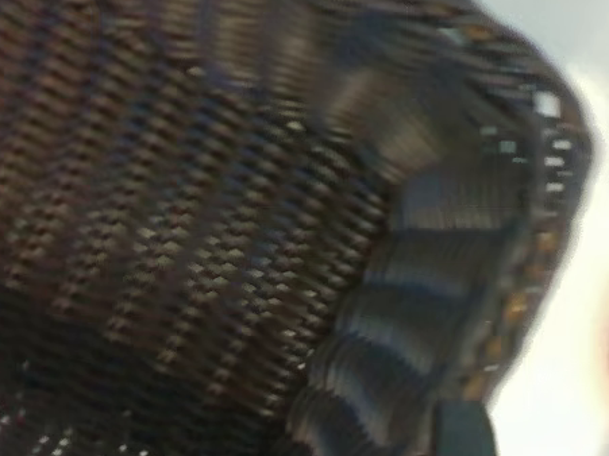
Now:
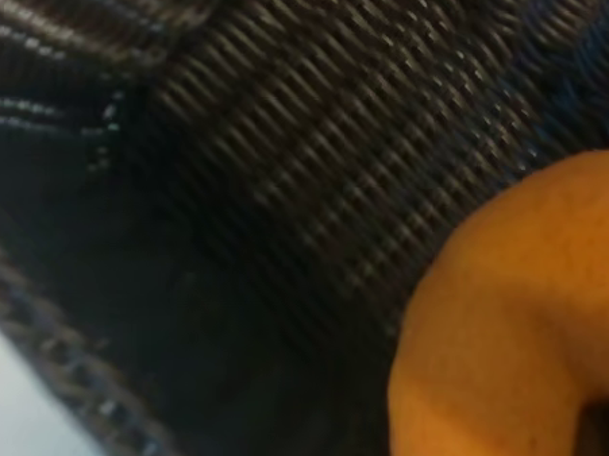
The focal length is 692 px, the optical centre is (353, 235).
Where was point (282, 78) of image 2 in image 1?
out of view
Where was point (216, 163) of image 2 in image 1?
out of view
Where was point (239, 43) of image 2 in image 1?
out of view
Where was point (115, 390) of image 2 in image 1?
out of view
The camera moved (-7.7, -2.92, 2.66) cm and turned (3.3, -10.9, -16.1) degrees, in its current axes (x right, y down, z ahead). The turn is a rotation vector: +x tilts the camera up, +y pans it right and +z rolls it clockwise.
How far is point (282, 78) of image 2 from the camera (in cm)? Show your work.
In image 1: out of view, so can't triangulate
Depth ≈ 29.1 cm
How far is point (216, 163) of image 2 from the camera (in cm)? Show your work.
In image 1: out of view, so can't triangulate
Depth ≈ 29.2 cm
